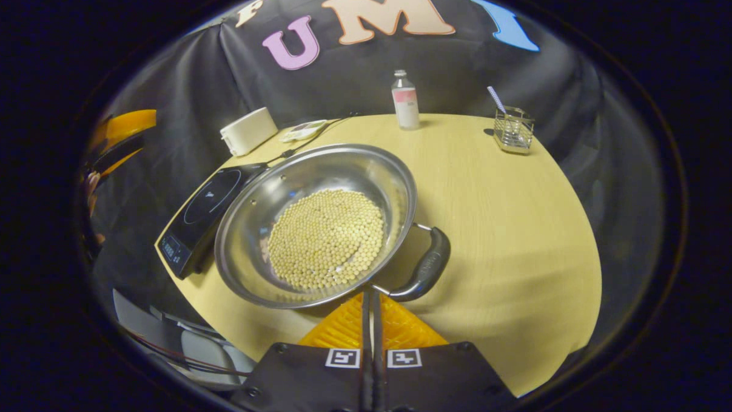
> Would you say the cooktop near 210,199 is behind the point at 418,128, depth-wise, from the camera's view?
no
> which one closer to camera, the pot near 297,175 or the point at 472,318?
the point at 472,318
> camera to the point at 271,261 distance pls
23.9 cm
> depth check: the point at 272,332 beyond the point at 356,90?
no
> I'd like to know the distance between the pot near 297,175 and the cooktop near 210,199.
26.7 cm
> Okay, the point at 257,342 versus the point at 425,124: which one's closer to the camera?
the point at 257,342
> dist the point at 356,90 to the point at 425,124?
31.0 cm
